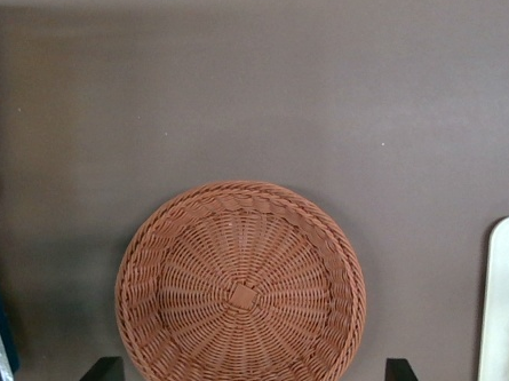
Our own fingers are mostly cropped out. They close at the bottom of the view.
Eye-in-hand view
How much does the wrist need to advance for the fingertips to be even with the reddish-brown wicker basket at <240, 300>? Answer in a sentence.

The approach-axis offset between the TCP and the reddish-brown wicker basket at <240, 300> is 38.0 centimeters.

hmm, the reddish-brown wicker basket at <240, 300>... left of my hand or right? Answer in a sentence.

Measured against the claw, the reddish-brown wicker basket at <240, 300> lies left.

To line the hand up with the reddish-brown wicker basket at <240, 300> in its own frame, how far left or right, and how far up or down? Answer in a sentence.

To line the gripper up with the reddish-brown wicker basket at <240, 300> in its own frame, it should move 4.9 centimeters to the left and 10.9 centimeters down.

